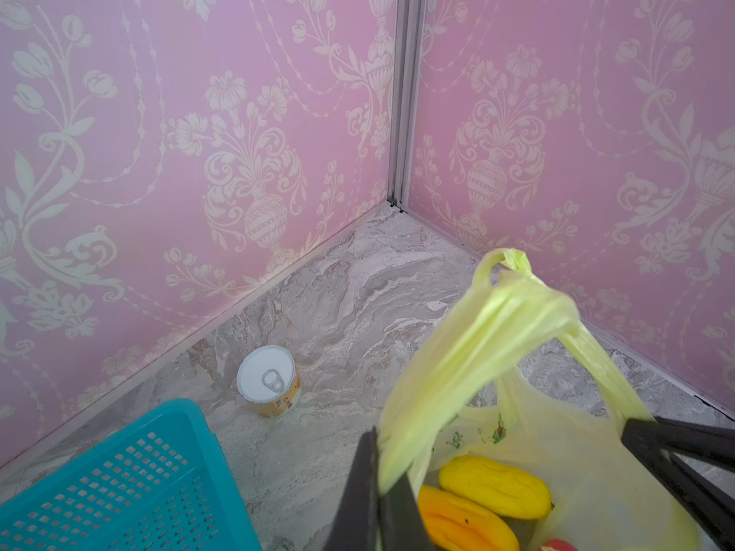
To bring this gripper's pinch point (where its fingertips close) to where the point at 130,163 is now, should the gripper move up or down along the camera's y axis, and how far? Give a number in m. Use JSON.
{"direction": "up", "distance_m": 0.168}

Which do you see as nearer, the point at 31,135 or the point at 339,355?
the point at 31,135

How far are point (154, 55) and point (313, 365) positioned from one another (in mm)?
404

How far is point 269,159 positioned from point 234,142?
5.9 centimetres

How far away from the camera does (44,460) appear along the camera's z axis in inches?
16.69

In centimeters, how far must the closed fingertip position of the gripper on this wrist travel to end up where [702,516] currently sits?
17.1

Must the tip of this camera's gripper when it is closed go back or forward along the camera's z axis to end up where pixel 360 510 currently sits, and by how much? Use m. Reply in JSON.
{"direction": "back", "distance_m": 0.029}

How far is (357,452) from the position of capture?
0.084 metres

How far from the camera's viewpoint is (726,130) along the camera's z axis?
1.071 feet

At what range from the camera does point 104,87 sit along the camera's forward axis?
1.016 feet

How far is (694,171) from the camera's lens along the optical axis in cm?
36.3

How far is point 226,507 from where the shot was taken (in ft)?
0.965

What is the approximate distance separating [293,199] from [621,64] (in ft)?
1.615

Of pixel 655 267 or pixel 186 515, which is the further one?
pixel 655 267

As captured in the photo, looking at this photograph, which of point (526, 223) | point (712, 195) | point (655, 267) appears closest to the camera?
point (712, 195)

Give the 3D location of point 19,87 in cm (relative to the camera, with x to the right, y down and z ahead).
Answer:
(-29.7, -15.1, 27.4)

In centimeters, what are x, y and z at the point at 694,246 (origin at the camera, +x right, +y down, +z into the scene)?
(44.3, -3.6, 40.0)

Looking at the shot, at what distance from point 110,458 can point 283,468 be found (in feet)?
0.599

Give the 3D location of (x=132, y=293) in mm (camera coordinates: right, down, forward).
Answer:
(-319, 22, 437)

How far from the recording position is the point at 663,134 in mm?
366

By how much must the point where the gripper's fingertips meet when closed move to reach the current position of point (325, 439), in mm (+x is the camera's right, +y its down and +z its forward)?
(-59, 158, 332)

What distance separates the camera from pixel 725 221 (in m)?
0.366

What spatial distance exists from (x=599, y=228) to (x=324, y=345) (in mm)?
475

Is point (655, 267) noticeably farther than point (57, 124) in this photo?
Yes

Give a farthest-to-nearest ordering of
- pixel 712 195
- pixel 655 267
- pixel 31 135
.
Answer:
pixel 655 267 → pixel 712 195 → pixel 31 135

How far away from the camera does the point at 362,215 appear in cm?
72.2

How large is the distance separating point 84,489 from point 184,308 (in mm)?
237
